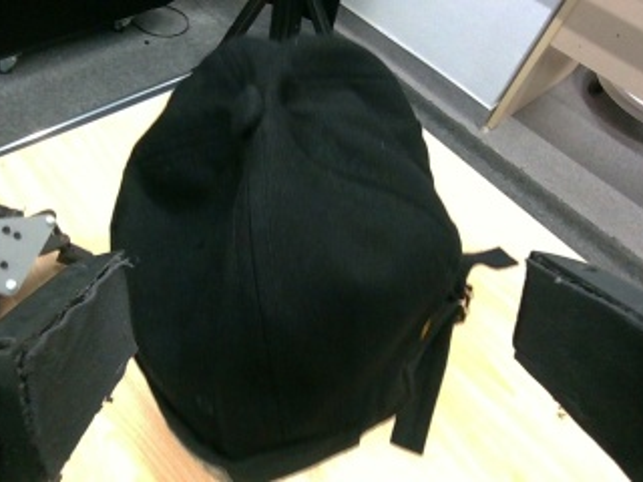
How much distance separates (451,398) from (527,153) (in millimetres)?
1351

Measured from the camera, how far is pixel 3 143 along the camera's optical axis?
116.8 cm

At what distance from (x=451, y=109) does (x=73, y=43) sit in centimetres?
134.8

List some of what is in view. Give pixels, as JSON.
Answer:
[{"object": "cap", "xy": [284, 250]}]

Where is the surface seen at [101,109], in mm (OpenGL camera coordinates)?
(-688, 412, -1309)

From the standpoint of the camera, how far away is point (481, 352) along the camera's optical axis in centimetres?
40.5

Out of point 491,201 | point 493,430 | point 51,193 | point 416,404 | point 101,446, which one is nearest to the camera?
point 416,404

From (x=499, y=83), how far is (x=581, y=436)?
1302mm

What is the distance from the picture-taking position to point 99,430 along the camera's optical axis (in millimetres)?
308

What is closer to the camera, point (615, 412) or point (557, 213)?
point (615, 412)

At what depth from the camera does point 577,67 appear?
187.3cm

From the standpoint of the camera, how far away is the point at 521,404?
38.5 centimetres

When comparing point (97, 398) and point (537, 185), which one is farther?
point (537, 185)

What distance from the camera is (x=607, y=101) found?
69.39 inches

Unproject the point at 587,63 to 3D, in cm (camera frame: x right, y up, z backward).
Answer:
(73.2, 49.2, -126.0)

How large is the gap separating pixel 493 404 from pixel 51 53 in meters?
1.667

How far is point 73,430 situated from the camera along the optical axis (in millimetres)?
67

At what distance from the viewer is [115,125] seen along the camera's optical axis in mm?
477
